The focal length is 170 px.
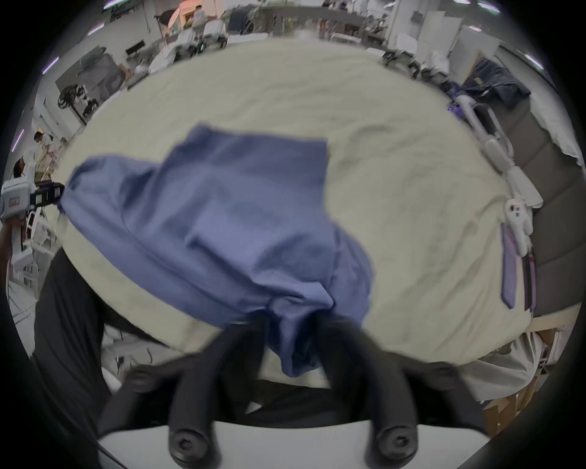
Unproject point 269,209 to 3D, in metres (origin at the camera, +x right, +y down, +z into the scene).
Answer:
(-0.020, -0.021, 0.146)

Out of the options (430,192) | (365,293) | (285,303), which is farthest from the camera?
(430,192)

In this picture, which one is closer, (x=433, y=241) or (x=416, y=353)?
(x=416, y=353)

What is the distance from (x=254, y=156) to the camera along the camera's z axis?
0.17 m

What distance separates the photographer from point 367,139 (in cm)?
19.8

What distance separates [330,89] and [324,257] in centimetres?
31.4

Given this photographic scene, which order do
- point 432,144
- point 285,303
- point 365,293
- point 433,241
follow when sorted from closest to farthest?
1. point 285,303
2. point 365,293
3. point 433,241
4. point 432,144

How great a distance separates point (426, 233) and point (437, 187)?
0.09m

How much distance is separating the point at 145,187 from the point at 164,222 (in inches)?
2.75

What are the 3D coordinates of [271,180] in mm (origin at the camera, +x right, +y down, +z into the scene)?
(-21, -52, 162)

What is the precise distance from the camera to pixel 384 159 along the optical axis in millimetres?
188

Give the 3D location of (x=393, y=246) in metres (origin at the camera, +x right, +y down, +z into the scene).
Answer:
(0.099, 0.011, 0.152)

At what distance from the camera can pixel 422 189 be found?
179 mm

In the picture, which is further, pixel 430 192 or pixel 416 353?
pixel 430 192

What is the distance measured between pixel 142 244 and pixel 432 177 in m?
0.37

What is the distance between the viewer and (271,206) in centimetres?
14.8

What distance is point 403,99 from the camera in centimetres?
26.8

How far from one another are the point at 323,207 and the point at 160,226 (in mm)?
160

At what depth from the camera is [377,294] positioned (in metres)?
0.14

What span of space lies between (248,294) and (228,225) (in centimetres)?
5.8

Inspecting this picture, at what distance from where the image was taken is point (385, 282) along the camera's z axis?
0.461ft

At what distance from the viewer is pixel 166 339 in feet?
0.38

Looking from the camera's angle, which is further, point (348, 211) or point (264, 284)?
point (348, 211)
